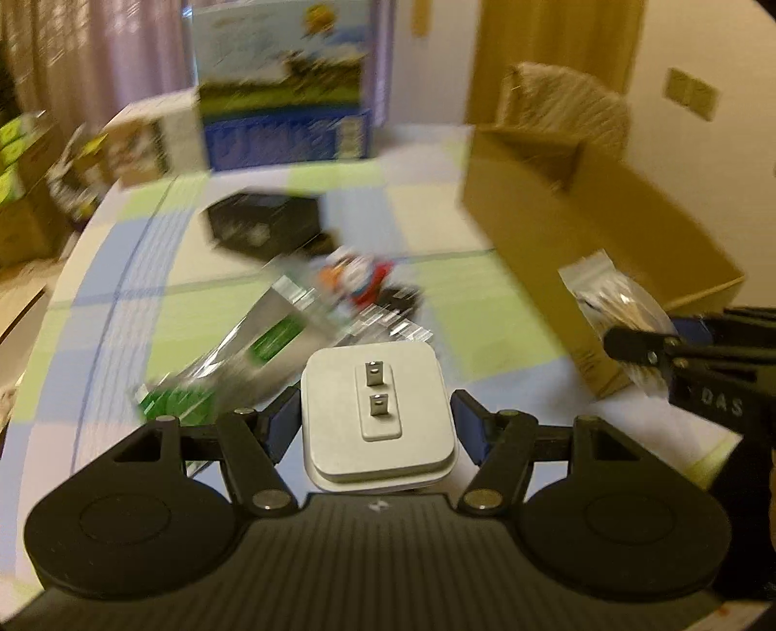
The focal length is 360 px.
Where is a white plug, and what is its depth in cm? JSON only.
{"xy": [378, 425], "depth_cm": 12.1}
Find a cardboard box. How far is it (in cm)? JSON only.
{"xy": [551, 200], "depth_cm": 29.5}
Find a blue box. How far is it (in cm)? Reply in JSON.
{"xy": [314, 134], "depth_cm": 52.7}
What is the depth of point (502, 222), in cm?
39.1
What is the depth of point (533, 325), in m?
0.351
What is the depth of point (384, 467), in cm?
11.2
